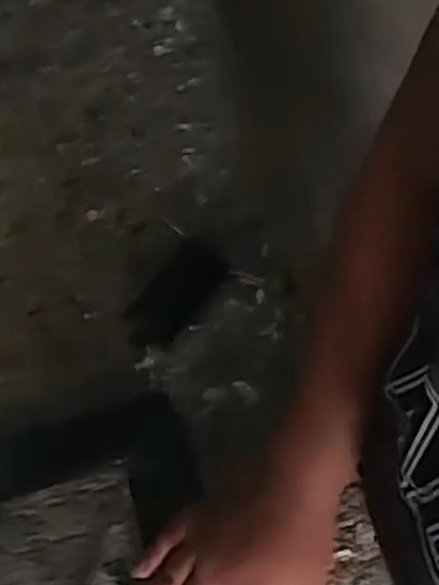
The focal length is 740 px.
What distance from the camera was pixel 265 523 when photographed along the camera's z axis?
50.9 centimetres

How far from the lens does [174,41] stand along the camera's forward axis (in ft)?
2.223

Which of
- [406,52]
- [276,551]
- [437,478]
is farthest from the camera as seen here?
[406,52]

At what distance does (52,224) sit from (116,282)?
0.082 meters

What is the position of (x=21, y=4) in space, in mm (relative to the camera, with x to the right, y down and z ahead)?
(-191, -277, 692)

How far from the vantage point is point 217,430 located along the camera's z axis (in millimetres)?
562

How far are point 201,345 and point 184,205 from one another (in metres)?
0.120

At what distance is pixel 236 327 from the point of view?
0.601m

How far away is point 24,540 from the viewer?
0.568 metres

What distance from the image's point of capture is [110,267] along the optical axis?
62.5 cm

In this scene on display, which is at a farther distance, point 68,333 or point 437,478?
point 68,333

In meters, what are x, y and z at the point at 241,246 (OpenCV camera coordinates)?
(0.018, -0.039, 0.617)

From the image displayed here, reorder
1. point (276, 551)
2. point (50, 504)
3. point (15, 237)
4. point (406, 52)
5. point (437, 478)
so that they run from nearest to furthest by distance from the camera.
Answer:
point (437, 478) < point (276, 551) < point (50, 504) < point (15, 237) < point (406, 52)

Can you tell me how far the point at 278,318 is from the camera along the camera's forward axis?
0.601 m

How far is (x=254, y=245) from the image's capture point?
0.617 metres

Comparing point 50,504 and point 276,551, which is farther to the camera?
point 50,504

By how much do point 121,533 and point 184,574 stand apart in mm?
69

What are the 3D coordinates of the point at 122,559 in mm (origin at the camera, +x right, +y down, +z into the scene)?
(-70, 188, 561)

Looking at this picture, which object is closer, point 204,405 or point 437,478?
point 437,478

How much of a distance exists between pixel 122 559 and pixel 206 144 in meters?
0.337

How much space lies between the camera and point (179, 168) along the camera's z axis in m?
0.642

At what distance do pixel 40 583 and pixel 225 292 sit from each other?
249 millimetres

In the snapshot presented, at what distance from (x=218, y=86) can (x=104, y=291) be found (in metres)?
0.215
